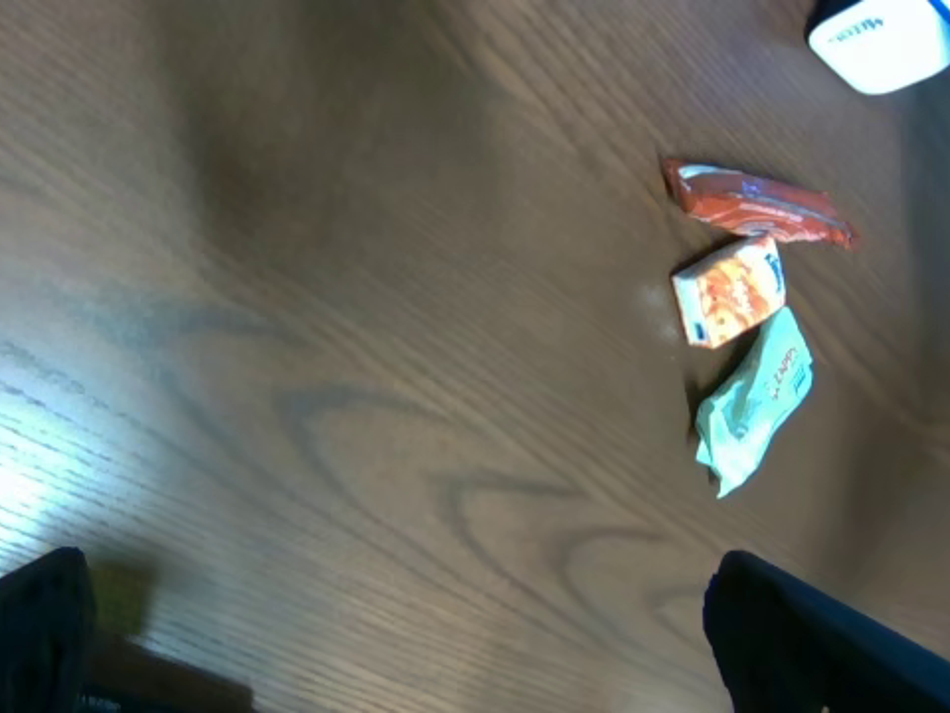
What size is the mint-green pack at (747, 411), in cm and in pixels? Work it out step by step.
Actual size ~ 11.1 cm
Edge pixels: (707, 464), (803, 340)
Size in pixels = sqrt((803 - 707)**2 + (464 - 340)**2) = 157 px
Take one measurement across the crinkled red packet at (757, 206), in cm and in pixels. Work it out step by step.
Actual size ~ 3.6 cm
Edge pixels: (750, 235), (764, 179)
Size in pixels = sqrt((764 - 750)**2 + (235 - 179)**2) = 58 px
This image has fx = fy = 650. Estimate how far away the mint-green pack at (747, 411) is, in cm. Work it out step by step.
Distance = focal length * actual size / size in pixels = 650 * 11.1 / 157 = 46.0 cm
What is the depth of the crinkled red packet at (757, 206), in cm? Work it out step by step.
Distance = focal length * actual size / size in pixels = 650 * 3.6 / 58 = 40.3 cm
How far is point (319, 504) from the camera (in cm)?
36.4
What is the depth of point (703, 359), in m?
0.456
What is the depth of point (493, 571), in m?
0.411
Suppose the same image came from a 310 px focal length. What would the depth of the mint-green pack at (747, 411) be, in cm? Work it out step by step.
Distance = focal length * actual size / size in pixels = 310 * 11.1 / 157 = 21.9 cm
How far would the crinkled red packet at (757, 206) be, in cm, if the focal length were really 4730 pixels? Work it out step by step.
Distance = focal length * actual size / size in pixels = 4730 * 3.6 / 58 = 293.6 cm
